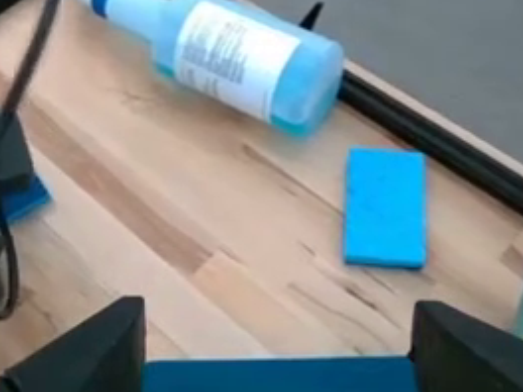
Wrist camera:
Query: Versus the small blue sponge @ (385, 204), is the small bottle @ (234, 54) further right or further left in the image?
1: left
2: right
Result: 1
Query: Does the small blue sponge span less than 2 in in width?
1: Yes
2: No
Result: 2
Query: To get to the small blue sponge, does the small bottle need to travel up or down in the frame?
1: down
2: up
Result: 1
